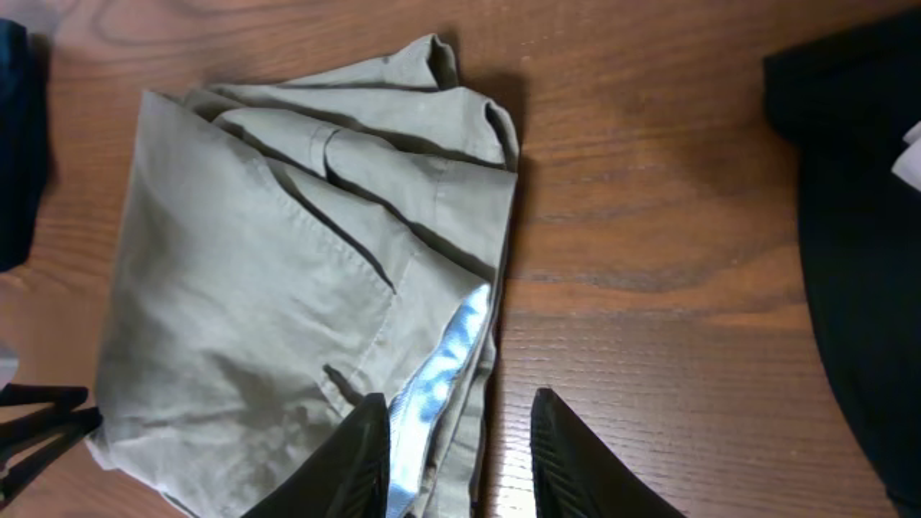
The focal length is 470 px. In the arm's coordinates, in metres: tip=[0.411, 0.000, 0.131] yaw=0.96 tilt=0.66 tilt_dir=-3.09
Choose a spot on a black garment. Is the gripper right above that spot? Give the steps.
Black garment: pixel (842, 98)
Going straight down, the gripper lands at: (585, 351)
Offset right in the image ≈ 0.097 m
Offset up in the image ≈ 0.100 m
Image right, in the arm's axes = (cos(yaw), sin(yaw)) = (cos(0.96), sin(0.96)) = (0.574, 0.819)
Image up, in the arm's axes = (-sin(yaw), cos(yaw)) = (-0.819, 0.574)
Move = offset right × image right + offset up × image up = 0.097 × (0.574, 0.819) + 0.100 × (-0.819, 0.574) = (-0.026, 0.137) m
Goal = tip + move = (0.411, 0.000) + (-0.026, 0.137) = (0.385, 0.137) m
Distance to move = √((-0.026)² + 0.137²) = 0.139 m
Lined up (within 0.02 m)? 0.139 ≥ 0.02, so no
